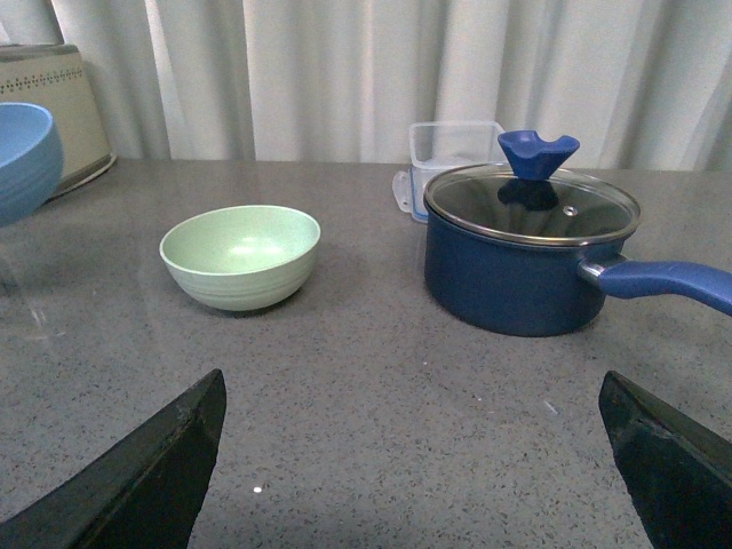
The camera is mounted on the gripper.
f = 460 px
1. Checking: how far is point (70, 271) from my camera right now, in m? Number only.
0.458
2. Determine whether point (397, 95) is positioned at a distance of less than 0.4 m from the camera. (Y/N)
N
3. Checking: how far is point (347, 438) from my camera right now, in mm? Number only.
276
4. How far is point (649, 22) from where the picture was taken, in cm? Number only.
65.4
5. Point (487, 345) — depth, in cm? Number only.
35.3
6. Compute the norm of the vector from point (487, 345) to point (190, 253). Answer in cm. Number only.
26.9
